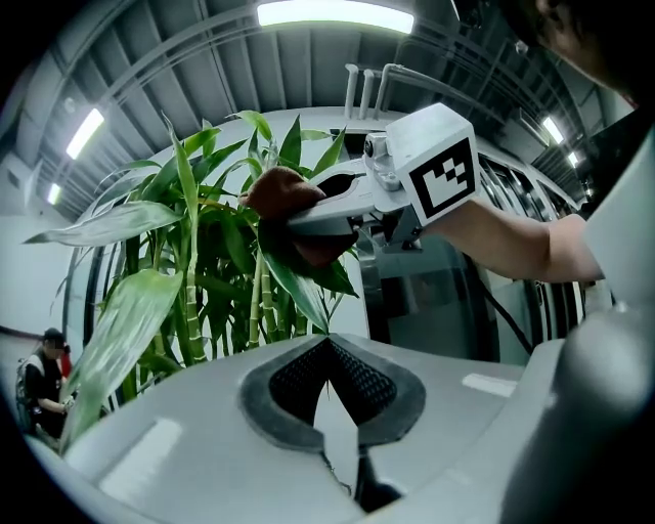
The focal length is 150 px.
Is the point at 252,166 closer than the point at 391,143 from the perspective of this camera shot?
No

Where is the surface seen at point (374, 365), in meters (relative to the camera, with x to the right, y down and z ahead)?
(0.022, 0.052, 0.064)

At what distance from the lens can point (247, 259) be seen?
0.224 m

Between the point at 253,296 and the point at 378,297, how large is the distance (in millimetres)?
551

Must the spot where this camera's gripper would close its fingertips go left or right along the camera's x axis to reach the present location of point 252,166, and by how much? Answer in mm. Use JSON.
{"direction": "left", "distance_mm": 143}

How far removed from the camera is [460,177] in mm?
86

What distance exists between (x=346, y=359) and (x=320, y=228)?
0.118 meters

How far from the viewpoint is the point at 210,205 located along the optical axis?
204 millimetres

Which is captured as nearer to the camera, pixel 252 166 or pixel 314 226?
pixel 314 226

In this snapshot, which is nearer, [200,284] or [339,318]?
[200,284]

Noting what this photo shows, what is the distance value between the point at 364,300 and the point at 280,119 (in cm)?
177.4

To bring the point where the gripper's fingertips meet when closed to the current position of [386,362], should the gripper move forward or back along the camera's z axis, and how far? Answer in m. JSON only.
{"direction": "back", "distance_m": 0.047}

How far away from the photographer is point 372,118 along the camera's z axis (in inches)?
47.16

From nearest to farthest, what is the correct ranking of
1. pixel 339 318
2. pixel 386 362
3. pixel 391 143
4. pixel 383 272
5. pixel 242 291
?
1. pixel 386 362
2. pixel 391 143
3. pixel 242 291
4. pixel 339 318
5. pixel 383 272

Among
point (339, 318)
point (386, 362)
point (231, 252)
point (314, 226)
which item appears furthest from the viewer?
point (339, 318)

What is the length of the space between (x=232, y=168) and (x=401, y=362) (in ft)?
1.122

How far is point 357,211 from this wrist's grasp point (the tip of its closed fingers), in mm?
98

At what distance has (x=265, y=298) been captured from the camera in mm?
204

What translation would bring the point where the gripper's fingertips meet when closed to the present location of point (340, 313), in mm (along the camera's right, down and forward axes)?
(46, 177, 511)

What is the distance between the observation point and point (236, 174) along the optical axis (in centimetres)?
87.3

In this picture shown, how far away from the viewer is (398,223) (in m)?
0.125

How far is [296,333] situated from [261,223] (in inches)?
7.81

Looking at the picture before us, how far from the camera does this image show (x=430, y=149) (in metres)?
0.075

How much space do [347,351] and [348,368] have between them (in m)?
0.012

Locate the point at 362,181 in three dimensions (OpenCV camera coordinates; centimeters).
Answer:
(3.5, -7.6, 14.2)

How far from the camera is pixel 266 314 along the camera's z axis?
0.200 meters

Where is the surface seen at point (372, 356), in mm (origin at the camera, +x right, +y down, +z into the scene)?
(23, 51, 70)
